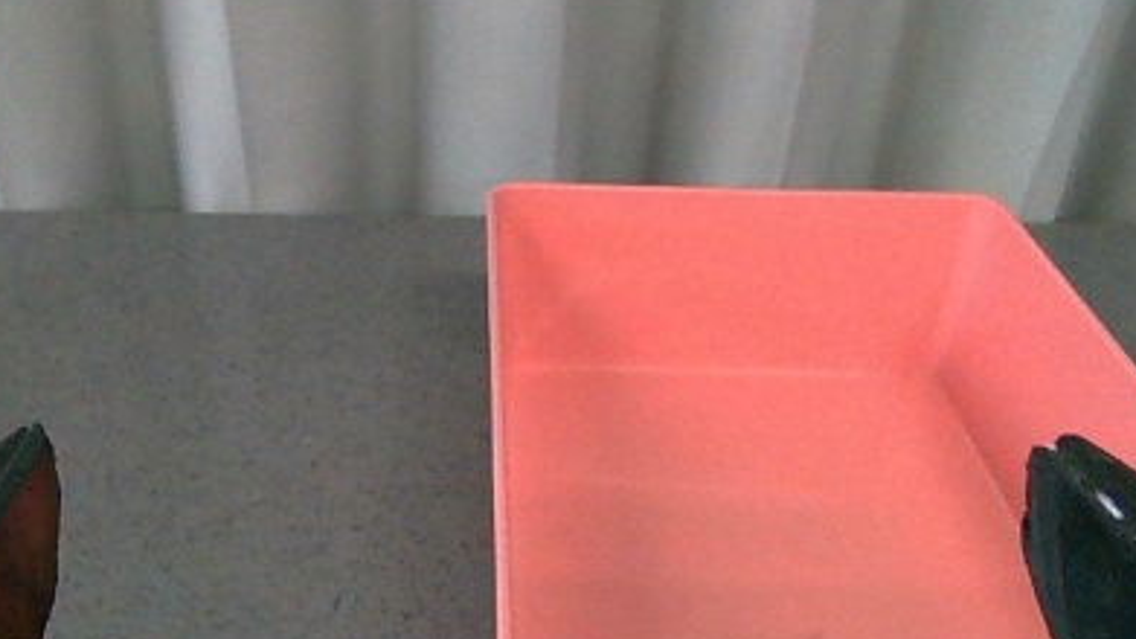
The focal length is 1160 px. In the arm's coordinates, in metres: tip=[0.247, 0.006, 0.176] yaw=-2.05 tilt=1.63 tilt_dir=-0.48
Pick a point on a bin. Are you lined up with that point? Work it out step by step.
Bin: pixel (806, 599)
Where the gripper would land if lowered vertically: below the picture
Offset right in the picture ≈ 0.136 m
Offset up in the picture ≈ 0.261 m
Picture right, in the arm's axes = (cos(yaw), sin(yaw)) = (cos(-2.05), sin(-2.05)) = (-0.461, -0.887)
Picture up, in the arm's axes = (-sin(yaw), cos(yaw)) = (0.887, -0.461)
Move = offset right · picture right + offset up · picture up = 0.136 · (-0.461, -0.887) + 0.261 · (0.887, -0.461) = (0.169, -0.241) m
Target = tip + move = (0.247, 0.006) + (0.169, -0.241) = (0.416, -0.235) m
Length of the move = √(0.169² + (-0.241)²) = 0.294 m
Lined up (within 0.02 m)? 0.294 ≥ 0.02, so no
